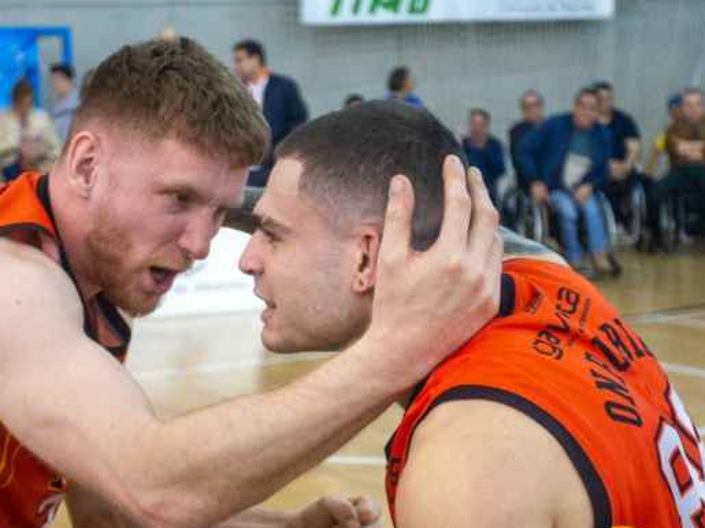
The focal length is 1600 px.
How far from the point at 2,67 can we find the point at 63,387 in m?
13.5

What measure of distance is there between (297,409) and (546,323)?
321 mm

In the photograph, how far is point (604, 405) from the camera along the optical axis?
1752mm

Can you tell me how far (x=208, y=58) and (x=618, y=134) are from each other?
12.5 meters

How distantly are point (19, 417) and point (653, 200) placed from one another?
13.3m

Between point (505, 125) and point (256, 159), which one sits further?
point (505, 125)

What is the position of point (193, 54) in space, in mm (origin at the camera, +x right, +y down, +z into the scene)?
(-222, -293, 2241)

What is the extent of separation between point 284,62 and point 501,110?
2.70 meters

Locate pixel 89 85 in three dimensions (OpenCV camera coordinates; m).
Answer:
(-0.37, -0.25, 2.27)

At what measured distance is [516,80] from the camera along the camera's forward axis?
18.3 metres

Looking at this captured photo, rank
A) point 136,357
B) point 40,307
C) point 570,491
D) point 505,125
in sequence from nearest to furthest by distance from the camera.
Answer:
1. point 570,491
2. point 40,307
3. point 136,357
4. point 505,125

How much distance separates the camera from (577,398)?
1729mm

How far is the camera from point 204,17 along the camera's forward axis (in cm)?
1692

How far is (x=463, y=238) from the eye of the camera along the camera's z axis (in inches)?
67.6

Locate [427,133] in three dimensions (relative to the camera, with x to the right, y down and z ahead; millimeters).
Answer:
(90, -156, 1923)

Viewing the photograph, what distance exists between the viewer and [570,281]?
206cm

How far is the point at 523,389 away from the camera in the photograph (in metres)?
1.69

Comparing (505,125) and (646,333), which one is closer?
(646,333)

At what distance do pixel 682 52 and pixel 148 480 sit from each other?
1865 centimetres

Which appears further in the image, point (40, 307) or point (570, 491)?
point (40, 307)

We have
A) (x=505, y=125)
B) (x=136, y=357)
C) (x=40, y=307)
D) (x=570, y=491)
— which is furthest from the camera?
(x=505, y=125)

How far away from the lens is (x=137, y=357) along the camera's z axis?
354 inches

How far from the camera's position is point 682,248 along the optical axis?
15.1 meters
